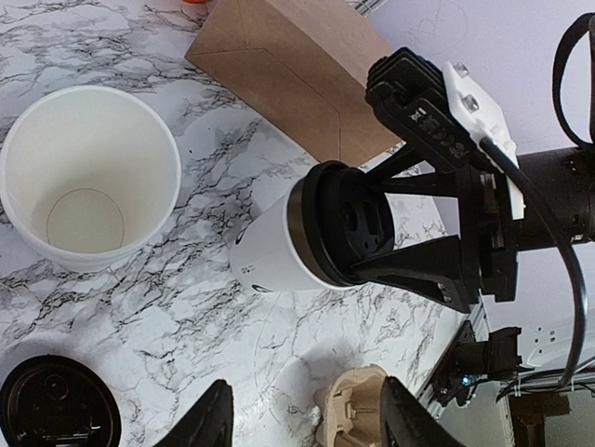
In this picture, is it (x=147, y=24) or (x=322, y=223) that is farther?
(x=147, y=24)

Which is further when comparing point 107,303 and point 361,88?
point 361,88

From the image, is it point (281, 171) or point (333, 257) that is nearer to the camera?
point (333, 257)

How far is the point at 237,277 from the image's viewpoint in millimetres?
282

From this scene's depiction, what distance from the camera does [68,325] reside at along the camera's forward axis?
0.18 metres

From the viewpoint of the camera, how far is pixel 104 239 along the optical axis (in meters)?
0.20

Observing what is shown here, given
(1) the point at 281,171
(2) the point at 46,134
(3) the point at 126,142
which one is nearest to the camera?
(2) the point at 46,134

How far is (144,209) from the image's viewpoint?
0.18 meters

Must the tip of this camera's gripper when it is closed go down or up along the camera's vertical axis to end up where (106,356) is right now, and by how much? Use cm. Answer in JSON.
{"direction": "down", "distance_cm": 4.2}

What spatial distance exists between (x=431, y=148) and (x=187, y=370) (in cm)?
23.7

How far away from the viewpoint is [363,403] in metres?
0.31

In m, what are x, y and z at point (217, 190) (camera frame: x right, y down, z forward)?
(-0.085, -0.038, 0.300)

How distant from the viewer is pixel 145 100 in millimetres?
273

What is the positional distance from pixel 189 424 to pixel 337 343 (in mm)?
294

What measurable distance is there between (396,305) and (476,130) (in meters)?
0.36

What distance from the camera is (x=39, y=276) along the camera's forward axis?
0.576 feet

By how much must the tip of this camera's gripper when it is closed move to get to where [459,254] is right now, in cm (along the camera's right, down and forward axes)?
(7.5, -4.1, 4.7)

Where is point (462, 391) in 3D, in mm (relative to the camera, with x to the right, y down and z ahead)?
(299, 304, 486)

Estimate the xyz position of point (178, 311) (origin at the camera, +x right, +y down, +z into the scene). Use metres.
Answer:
(-0.104, 0.068, 0.241)

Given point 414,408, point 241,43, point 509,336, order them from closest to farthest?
point 414,408 < point 241,43 < point 509,336

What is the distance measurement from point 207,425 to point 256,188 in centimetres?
28.1

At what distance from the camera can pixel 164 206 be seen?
5.55 inches

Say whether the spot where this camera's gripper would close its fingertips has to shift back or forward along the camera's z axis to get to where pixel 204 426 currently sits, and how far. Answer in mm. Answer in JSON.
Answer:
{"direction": "back", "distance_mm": 28}

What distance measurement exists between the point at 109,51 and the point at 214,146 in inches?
6.48

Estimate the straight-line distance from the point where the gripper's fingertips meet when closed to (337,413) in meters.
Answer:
0.26

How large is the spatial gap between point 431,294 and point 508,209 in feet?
0.24

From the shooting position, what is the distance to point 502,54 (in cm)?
47.4
